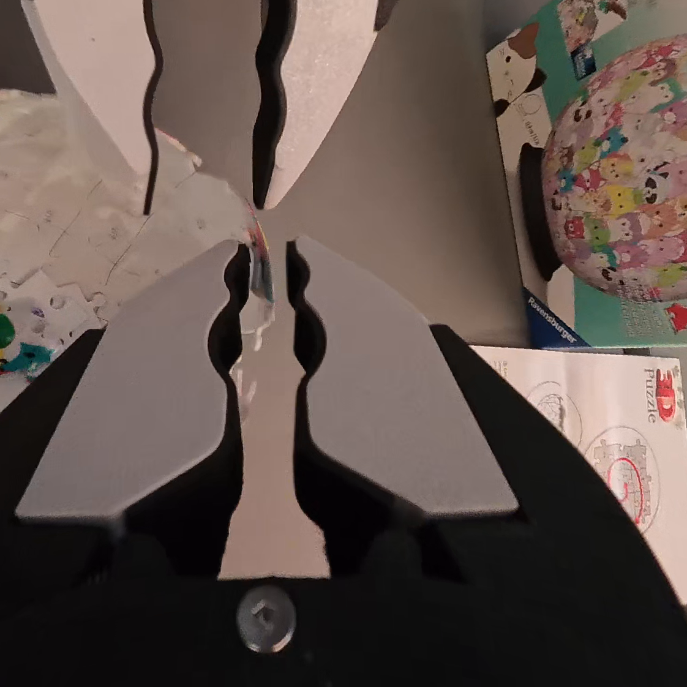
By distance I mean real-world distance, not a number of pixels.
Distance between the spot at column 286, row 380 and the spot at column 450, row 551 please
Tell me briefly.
Around 18.5cm, point to point.
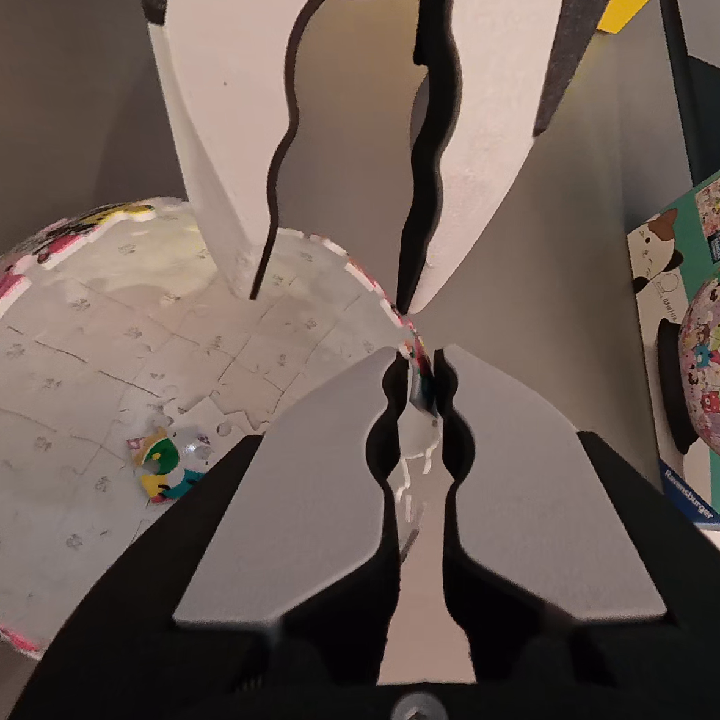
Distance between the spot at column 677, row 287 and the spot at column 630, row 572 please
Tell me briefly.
Around 27.1cm, point to point.
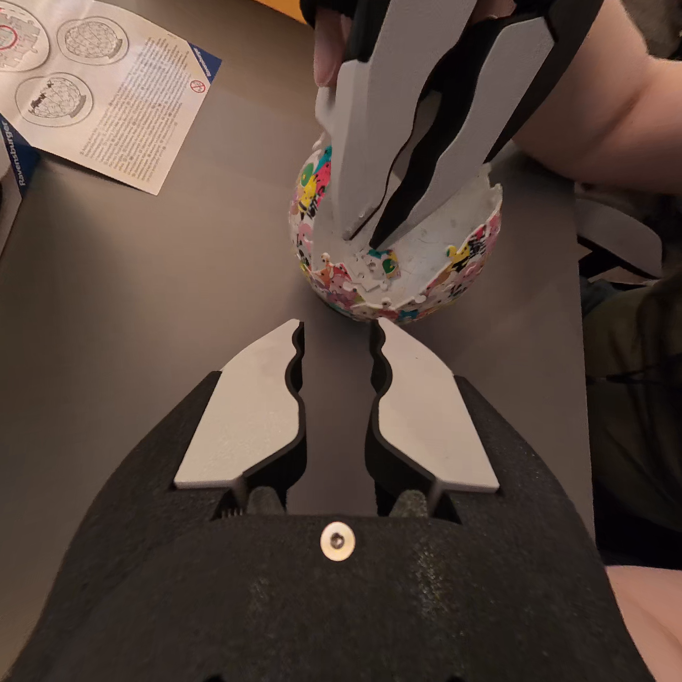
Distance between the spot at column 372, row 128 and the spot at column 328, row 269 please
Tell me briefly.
Around 6.9cm, point to point.
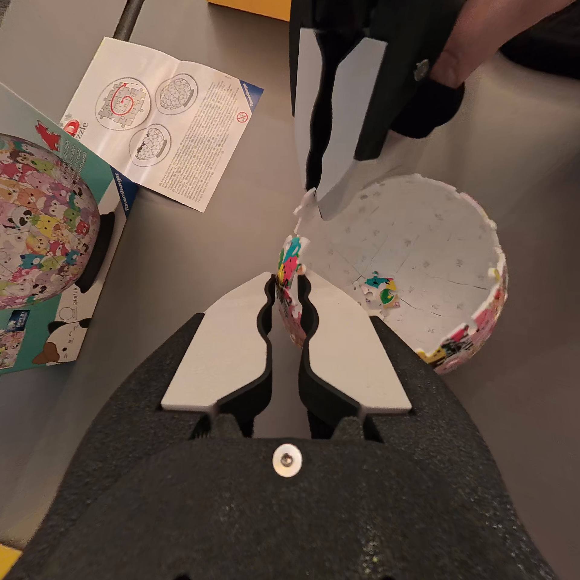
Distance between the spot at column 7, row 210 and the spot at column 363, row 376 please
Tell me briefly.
Around 24.3cm, point to point.
